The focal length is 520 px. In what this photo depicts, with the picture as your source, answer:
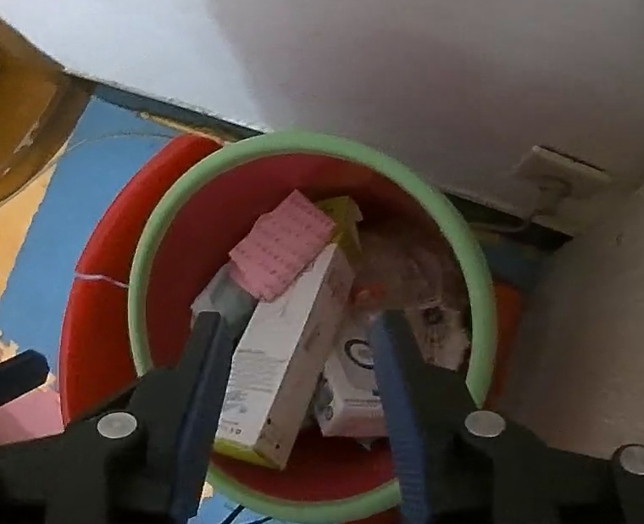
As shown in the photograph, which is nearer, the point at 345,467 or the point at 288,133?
the point at 288,133

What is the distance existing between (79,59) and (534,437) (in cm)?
85.8

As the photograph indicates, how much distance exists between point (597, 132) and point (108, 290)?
1.285 ft

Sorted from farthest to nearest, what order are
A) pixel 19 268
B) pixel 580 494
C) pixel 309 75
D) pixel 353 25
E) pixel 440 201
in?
pixel 19 268
pixel 309 75
pixel 353 25
pixel 440 201
pixel 580 494

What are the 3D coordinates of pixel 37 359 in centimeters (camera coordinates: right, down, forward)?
(-14.1, 5.3, 23.2)

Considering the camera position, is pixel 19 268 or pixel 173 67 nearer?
pixel 173 67

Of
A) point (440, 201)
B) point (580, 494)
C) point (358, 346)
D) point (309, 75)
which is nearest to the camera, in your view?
point (580, 494)

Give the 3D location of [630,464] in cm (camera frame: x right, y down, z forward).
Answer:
(4.9, 3.4, 6.9)

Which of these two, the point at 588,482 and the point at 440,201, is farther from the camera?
the point at 440,201

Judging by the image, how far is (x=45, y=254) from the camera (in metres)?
0.928

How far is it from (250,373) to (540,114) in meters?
0.291

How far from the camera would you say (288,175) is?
0.382m

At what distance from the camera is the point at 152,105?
0.837 meters

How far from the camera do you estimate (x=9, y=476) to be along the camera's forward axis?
2.70 inches

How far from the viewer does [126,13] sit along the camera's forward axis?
483 millimetres

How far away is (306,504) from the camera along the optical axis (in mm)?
301

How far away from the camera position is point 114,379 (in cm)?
37.5

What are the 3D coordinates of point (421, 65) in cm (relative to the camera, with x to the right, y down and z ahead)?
(7.8, -14.9, 37.7)

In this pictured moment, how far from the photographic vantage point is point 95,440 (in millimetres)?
74

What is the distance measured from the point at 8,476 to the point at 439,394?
0.075m

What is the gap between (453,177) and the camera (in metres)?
0.605

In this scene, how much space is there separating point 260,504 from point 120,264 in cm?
19.5

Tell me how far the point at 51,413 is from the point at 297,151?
80.6 centimetres
